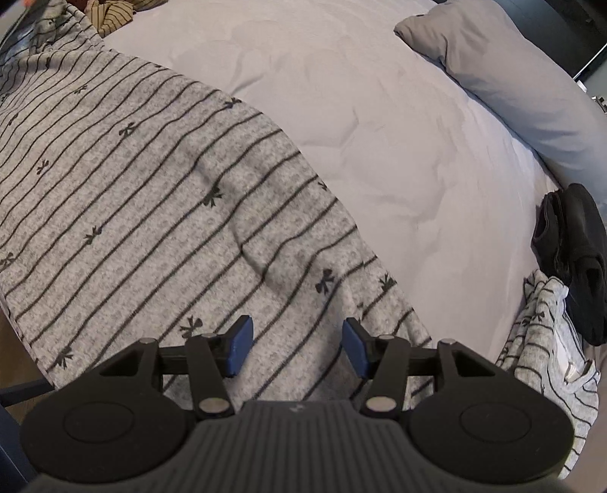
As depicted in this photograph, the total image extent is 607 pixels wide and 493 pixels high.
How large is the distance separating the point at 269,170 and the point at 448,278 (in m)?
0.204

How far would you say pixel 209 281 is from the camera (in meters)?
0.204

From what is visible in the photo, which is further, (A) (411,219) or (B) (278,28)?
(B) (278,28)

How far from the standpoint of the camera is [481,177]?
1.130 feet

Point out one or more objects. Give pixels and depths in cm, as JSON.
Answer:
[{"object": "bed", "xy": [398, 133], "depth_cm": 32.3}]

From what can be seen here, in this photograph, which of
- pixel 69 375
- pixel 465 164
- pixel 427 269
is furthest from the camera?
pixel 465 164

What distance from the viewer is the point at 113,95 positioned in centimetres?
21.9

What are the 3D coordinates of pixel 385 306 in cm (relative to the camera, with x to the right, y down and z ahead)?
(6.5, 3.8, 20.6)

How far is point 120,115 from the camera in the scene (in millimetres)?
219

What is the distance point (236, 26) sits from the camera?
1.101 feet

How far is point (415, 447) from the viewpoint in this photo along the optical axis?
42mm

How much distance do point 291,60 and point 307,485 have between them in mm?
424

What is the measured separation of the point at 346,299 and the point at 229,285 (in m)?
0.087

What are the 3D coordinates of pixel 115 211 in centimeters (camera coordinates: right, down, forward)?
(-15.2, -3.7, 20.0)

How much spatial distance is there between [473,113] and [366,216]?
0.382 m

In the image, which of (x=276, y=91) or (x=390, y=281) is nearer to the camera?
(x=390, y=281)

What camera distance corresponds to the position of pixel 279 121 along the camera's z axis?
279mm

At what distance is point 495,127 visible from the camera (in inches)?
16.67
